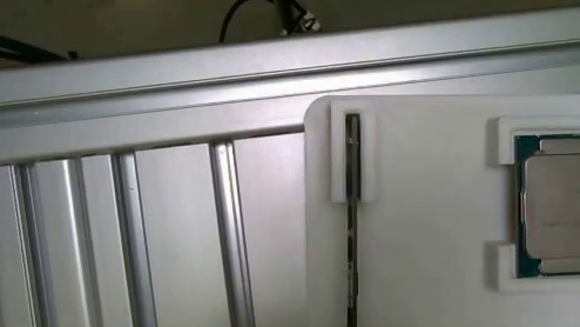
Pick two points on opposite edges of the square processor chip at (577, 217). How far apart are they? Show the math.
True size ≈ 5.1 cm
Endpoints: (576, 134), (579, 272)
Size in pixels = √((579 - 576)² + (272 - 134)²) = 138 px
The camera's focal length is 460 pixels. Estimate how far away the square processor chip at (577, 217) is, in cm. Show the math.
Distance = focal length · true size / size in pixels = 460 · 5.1 / 138 = 17.0 cm
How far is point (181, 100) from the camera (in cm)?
18.5
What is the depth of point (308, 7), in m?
1.025
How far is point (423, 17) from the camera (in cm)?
102.3
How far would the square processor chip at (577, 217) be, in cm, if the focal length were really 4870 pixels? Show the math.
Distance = focal length · true size / size in pixels = 4870 · 5.1 / 138 = 180.0 cm
